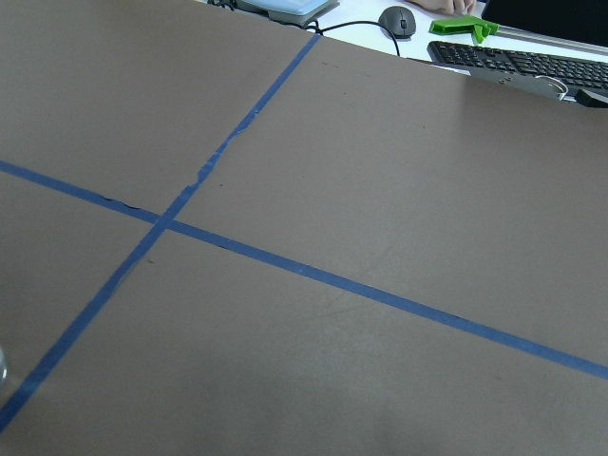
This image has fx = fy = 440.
> Tell me which of the spot at 569,77 and the spot at 427,383 is more distant from the lens.
the spot at 569,77
> Which of these two is further from the camera: the spot at 178,28, the spot at 313,294?
the spot at 178,28
> Check whether the distance from the camera to the spot at 541,390 is below 0.1 metres.
no
